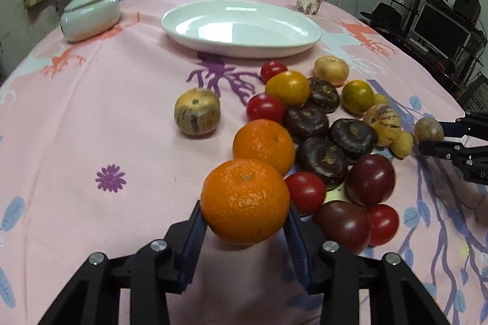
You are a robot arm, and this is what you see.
| Euclidean the brown round fruit at (198, 108)–the white plate at (243, 29) | 9.4 in |
| width (the brown round fruit at (198, 108)) | 1.5 in |
| required jaw opening for the orange at (244, 197) | 1.7 in |
| range to the white plate | 12.8 in |
| farther target (the brown round fruit at (198, 108), the orange at (244, 197)) | the brown round fruit |
